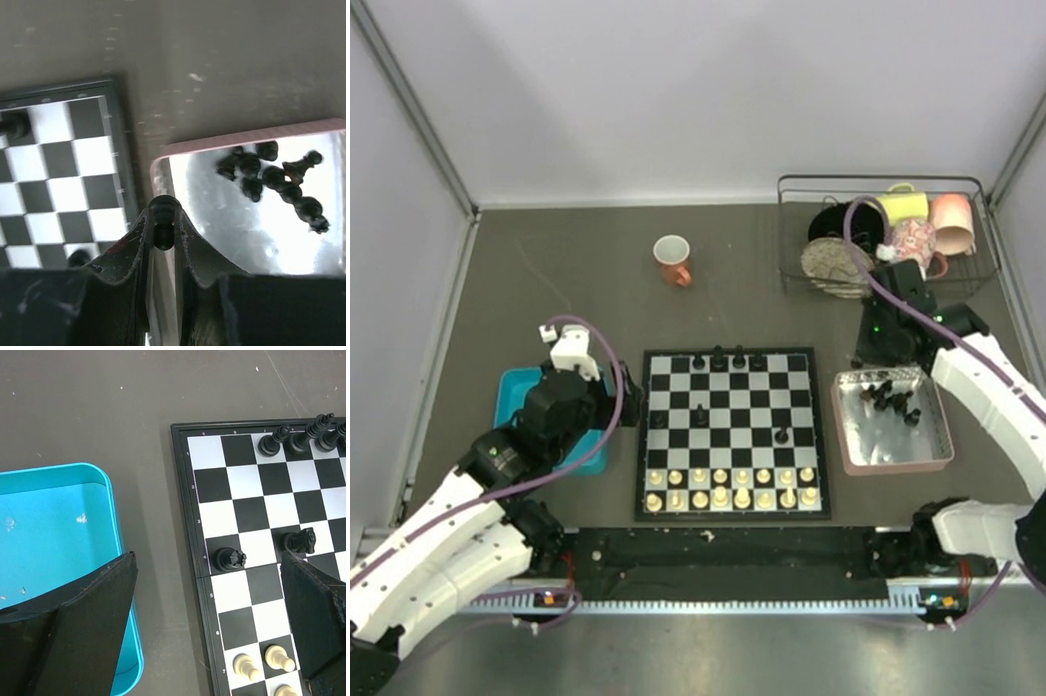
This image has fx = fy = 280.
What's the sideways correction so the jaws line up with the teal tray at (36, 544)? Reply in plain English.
My estimate is 15.8 cm to the left.
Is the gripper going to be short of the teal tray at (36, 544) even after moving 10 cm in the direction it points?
no
